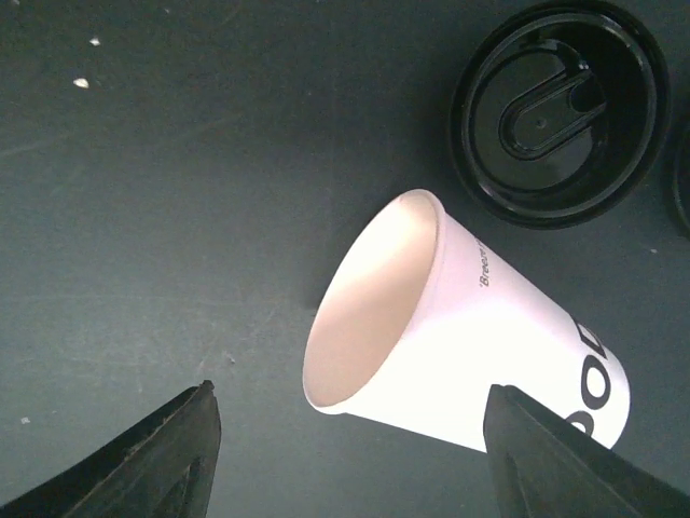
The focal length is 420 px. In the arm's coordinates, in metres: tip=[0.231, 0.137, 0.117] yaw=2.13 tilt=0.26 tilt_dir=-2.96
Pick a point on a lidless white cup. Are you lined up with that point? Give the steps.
Lidless white cup: at (427, 321)
Spot straight below the gripper: (330, 286)
Offset right in the picture ≈ 0.024 m
Offset up in the picture ≈ 0.011 m (measured in the arm's xy plane; from this camera angle, the point appears below the landing spot)
Picture right, in the arm's axes = (cos(yaw), sin(yaw)) = (cos(2.13), sin(2.13)) = (-0.531, 0.848)
Picture up, in the arm's axes = (-sin(yaw), cos(yaw)) = (-0.848, -0.531)
Move = offset right * picture right + offset up * picture up = 0.024 * (-0.531, 0.848) + 0.011 * (-0.848, -0.531) = (-0.022, 0.015) m
New position = tip + move = (0.231, 0.137) + (-0.022, 0.015) = (0.209, 0.152) m
Distance to move = sqrt((-0.022)^2 + 0.015^2) = 0.027 m
Lined up (within 0.02 m)? 0.027 >= 0.02, so no
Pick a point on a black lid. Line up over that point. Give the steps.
Black lid: at (559, 116)
Spot straight below the gripper: (330, 286)
Offset right in the picture ≈ 0.106 m
Offset up in the picture ≈ 0.077 m
Picture right, in the arm's axes = (cos(yaw), sin(yaw)) = (cos(2.13), sin(2.13)) = (-0.531, 0.848)
Picture up, in the arm's axes = (-sin(yaw), cos(yaw)) = (-0.848, -0.531)
Move = offset right * picture right + offset up * picture up = 0.106 * (-0.531, 0.848) + 0.077 * (-0.848, -0.531) = (-0.122, 0.049) m
New position = tip + move = (0.231, 0.137) + (-0.122, 0.049) = (0.109, 0.186) m
Distance to move = sqrt((-0.122)^2 + 0.049^2) = 0.131 m
Lined up before the move (within 0.02 m)? 0.131 >= 0.02, so no
